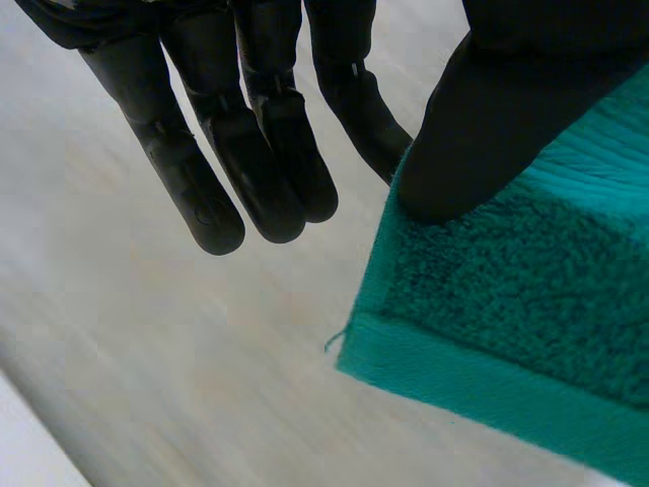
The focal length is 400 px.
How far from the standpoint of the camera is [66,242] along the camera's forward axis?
55.6 centimetres

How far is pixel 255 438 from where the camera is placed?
0.482 metres

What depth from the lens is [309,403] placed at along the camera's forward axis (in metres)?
0.488

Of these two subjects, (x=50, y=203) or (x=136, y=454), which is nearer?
(x=136, y=454)

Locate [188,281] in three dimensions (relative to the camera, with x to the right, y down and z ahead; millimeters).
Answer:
(-184, 46, 533)

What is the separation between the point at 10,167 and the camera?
589 mm

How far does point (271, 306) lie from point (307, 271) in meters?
0.066

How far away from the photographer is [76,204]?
0.569 metres

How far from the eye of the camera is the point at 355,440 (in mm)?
475

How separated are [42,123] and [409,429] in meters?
0.684

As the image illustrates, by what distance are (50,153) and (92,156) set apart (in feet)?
0.224

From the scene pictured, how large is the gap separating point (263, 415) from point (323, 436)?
0.079 meters

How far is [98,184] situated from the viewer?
574 mm

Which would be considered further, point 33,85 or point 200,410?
point 33,85

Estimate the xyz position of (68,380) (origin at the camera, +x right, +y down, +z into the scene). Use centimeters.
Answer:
(-33.4, 17.4, 51.2)

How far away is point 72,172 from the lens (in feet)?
1.905

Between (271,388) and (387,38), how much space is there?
0.529 meters

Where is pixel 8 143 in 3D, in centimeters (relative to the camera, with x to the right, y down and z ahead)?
(-48.1, -15.7, 59.9)

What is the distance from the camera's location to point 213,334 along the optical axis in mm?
515

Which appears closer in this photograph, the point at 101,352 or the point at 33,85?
the point at 101,352

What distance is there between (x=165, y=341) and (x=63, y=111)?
39.5 centimetres
